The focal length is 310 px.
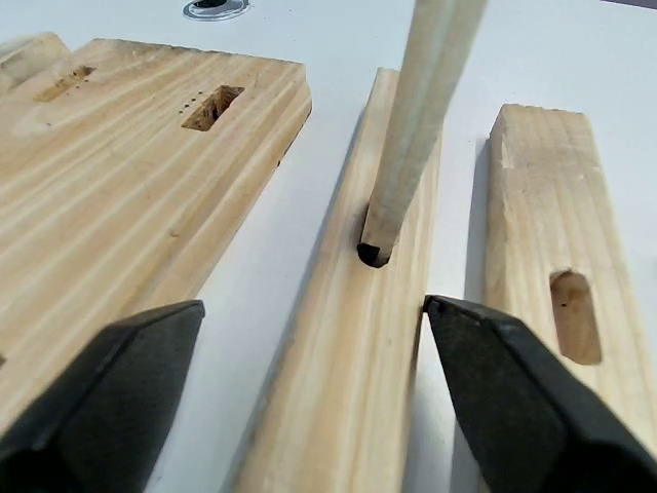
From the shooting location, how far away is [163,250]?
105 millimetres

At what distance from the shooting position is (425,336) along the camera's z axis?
11.0 centimetres

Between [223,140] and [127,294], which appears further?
[223,140]

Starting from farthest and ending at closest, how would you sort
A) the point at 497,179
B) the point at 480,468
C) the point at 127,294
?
the point at 497,179
the point at 127,294
the point at 480,468

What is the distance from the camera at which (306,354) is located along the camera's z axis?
86mm

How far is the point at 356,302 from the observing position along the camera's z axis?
9.3 centimetres

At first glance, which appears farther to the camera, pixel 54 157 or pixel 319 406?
pixel 54 157

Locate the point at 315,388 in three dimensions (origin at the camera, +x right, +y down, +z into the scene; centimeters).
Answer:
(-0.3, 3.2, 8.0)

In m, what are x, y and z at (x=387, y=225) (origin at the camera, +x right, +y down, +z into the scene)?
(0.018, -0.012, 0.092)

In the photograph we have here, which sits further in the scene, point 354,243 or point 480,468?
point 354,243

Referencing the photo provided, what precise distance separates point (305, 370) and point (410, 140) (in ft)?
0.203

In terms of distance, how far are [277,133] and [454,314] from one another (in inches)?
5.07

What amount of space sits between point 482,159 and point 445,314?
0.119 metres

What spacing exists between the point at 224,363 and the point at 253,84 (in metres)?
0.142

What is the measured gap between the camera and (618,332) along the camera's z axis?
93mm

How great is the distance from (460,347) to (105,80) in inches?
8.40

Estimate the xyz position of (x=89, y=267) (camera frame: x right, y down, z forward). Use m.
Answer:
(-0.075, 0.000, 0.099)

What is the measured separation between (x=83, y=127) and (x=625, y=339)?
22.2 cm

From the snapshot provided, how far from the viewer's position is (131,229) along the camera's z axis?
0.354ft

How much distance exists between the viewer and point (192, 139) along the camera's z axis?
0.138 meters

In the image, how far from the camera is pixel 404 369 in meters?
0.084

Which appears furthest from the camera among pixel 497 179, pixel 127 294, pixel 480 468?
pixel 497 179

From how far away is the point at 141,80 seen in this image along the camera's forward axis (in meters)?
0.167
